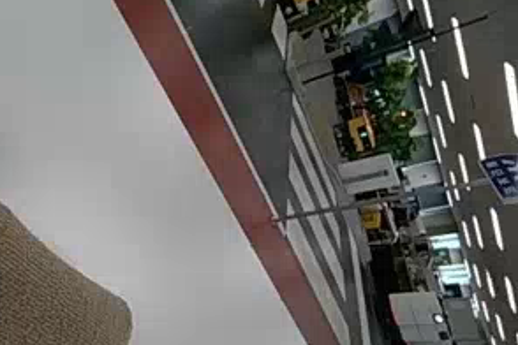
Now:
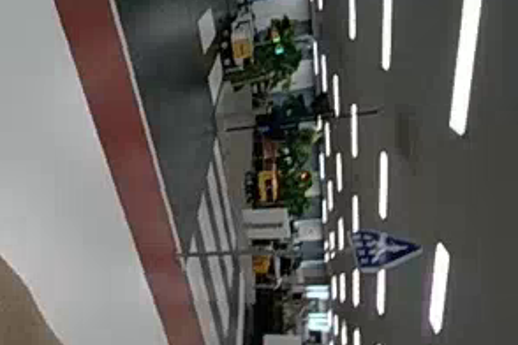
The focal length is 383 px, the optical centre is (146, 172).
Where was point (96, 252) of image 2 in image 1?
[178, 175]
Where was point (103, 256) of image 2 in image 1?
[188, 179]
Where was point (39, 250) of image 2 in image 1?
[95, 169]
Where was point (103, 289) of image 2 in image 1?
[198, 219]
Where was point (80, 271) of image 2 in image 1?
[161, 197]
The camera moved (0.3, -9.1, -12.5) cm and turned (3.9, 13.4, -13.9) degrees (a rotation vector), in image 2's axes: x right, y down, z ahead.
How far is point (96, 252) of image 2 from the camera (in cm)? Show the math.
Same point in image 1: (178, 175)
Lens distortion: small
Corrected for the turn = (178, 175) rotated by (-3.9, -13.4, 13.9) degrees = (84, 198)
Shift in y = 198 − 252 = -54 px
Pixels from centre = 198 − 172 = 26 px
Depth = (focal length × move down − pixels from centre × move ahead) / shift = (383 × (-9.1) − 26 × (-12.5)) / (-54) = (-3485.3 − (-325)) / (-54) = -3160.3 / (-54) = 58.5 cm
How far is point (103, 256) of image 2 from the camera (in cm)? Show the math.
Same point in image 1: (188, 179)
Lens distortion: small
Corrected for the turn = (188, 179) rotated by (-3.9, -13.4, 13.9) degrees = (93, 204)
Shift in y = 204 − 256 = -52 px
Pixels from centre = 204 − 172 = 32 px
Depth = (focal length × move down − pixels from centre × move ahead) / shift = (383 × (-9.1) − 32 × (-12.5)) / (-52) = (-3485.3 − (-400)) / (-52) = -3085.3 / (-52) = 59.3 cm
